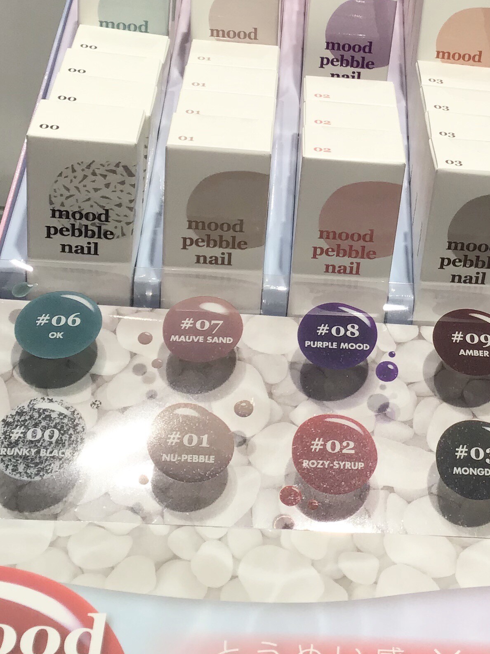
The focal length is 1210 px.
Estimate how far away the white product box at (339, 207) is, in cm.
40.2
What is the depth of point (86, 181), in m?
0.409
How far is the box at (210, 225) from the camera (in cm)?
39.8
